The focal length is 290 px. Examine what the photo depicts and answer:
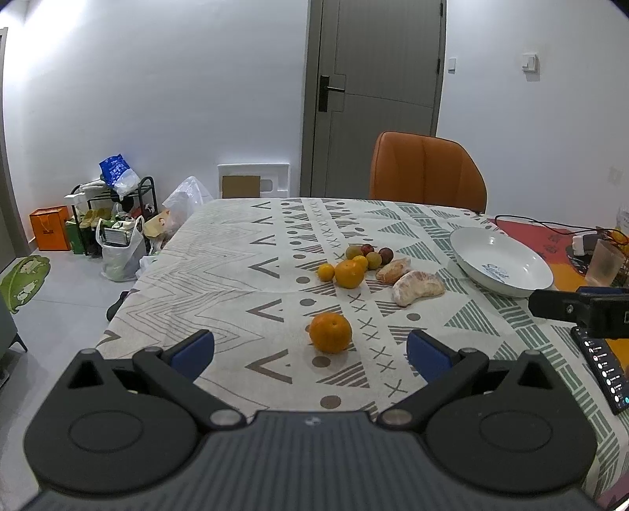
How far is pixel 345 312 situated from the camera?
1.141 ft

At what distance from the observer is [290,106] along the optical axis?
1610 millimetres

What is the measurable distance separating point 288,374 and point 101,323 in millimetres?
1494

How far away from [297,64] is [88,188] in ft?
5.207

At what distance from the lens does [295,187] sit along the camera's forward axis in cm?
187.6

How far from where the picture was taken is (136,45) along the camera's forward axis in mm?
1233

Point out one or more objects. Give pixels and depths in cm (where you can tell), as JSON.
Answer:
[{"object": "empty white bowl", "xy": [501, 261], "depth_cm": 46.4}, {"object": "cup", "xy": [606, 263]}, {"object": "orange chair", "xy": [427, 173], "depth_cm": 94.5}, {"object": "phone", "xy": [604, 370]}, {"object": "lone orange", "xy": [330, 332], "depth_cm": 27.6}, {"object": "rack", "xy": [154, 195], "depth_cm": 176.1}]

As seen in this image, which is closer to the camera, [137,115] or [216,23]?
[216,23]

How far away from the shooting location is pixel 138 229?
59.56 inches

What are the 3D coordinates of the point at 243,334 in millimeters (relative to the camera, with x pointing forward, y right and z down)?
(302, -73, 77)

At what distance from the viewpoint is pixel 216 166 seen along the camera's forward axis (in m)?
1.755

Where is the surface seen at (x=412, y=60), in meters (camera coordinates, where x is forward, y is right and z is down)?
(1.478, 0.654, -1.306)

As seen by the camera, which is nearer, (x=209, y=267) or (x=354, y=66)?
(x=209, y=267)

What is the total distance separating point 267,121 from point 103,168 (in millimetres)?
1108

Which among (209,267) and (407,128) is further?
(407,128)

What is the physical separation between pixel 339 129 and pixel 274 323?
5.460 feet

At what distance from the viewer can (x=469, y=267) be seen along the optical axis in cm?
38.9

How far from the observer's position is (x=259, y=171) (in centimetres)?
178.0
